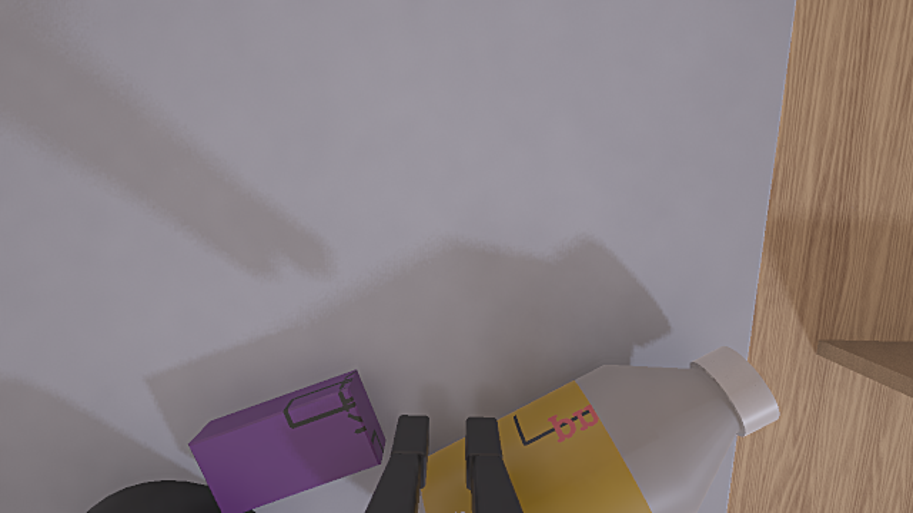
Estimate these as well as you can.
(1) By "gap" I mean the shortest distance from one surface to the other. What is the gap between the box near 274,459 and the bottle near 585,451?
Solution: 6 millimeters
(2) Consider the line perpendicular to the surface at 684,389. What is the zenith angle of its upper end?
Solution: 63 deg
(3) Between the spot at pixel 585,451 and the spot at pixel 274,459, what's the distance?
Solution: 118 millimeters
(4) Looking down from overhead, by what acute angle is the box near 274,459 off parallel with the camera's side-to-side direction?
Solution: 20 deg
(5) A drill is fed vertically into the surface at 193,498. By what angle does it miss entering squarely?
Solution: 90 deg
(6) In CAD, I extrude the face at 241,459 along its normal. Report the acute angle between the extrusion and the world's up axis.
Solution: 0 deg
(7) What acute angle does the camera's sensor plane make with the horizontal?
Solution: 9 deg
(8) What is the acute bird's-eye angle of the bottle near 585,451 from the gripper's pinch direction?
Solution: 30 deg
